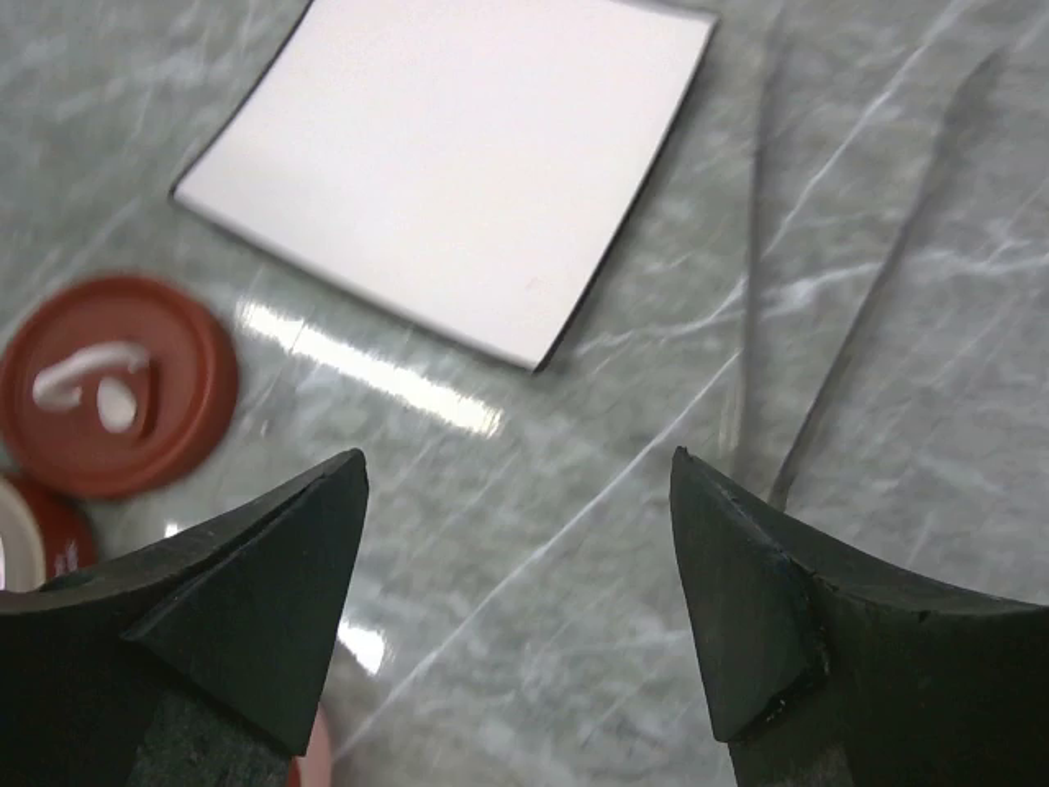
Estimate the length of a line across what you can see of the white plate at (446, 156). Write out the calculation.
True size ≈ 20.9 cm
Edges: (291, 38), (631, 201)
Size in pixels = √((631 - 291)² + (201 - 38)²) = 377 px
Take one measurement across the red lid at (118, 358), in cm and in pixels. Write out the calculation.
True size ≈ 11.1 cm
Edges: (118, 276), (118, 495)
Size in pixels = 495 - 276 = 219 px
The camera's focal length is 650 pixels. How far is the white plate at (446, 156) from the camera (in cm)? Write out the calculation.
Distance = focal length × true size / size in pixels = 650 × 20.9 / 377 = 36.0 cm
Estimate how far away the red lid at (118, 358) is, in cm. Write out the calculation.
Distance = focal length × true size / size in pixels = 650 × 11.1 / 219 = 32.9 cm
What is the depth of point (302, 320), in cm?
33.6
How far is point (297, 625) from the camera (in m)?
0.108
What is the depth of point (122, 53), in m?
0.374
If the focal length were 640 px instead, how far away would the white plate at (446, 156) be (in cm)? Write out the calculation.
Distance = focal length × true size / size in pixels = 640 × 20.9 / 377 = 35.5 cm
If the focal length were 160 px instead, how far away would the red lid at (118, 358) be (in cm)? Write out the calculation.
Distance = focal length × true size / size in pixels = 160 × 11.1 / 219 = 8.1 cm
